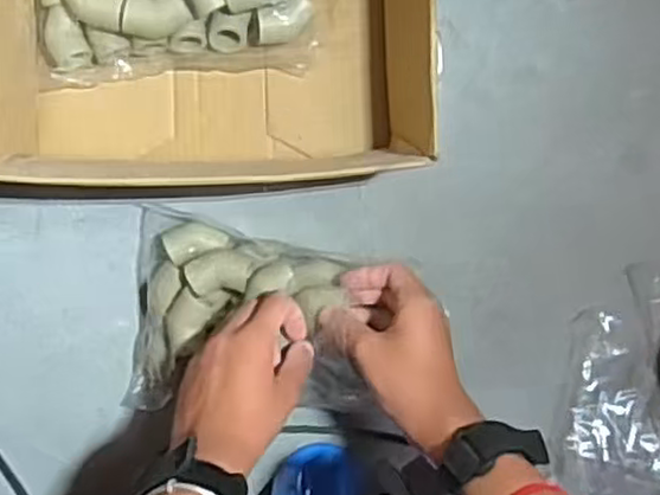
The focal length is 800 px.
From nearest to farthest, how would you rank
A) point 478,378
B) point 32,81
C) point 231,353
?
1. point 231,353
2. point 32,81
3. point 478,378

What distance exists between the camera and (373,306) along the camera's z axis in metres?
0.583

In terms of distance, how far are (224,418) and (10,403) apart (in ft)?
0.808

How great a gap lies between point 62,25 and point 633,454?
1.752 ft

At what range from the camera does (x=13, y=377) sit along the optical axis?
64.2cm

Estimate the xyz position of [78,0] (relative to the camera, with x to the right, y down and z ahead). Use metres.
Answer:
(-0.181, -0.178, 0.554)

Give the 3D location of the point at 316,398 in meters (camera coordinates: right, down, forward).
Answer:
(-0.011, 0.116, 0.640)

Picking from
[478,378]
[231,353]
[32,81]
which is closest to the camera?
[231,353]

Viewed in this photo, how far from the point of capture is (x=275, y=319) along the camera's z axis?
53.1 cm

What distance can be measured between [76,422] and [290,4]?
14.46 inches

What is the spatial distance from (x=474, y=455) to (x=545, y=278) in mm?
219

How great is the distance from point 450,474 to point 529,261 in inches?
8.98

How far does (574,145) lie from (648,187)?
64mm

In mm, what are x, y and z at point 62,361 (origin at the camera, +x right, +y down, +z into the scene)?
(-212, 89, 638)

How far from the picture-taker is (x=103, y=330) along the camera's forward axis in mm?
634

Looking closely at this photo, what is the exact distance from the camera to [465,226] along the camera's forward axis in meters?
0.630

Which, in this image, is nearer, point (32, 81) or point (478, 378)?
point (32, 81)

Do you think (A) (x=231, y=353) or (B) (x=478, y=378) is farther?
(B) (x=478, y=378)

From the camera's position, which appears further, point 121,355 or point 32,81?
point 121,355

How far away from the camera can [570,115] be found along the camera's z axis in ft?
2.039

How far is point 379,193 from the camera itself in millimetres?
626

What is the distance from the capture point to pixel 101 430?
2.113ft

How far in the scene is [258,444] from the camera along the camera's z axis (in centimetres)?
49.1
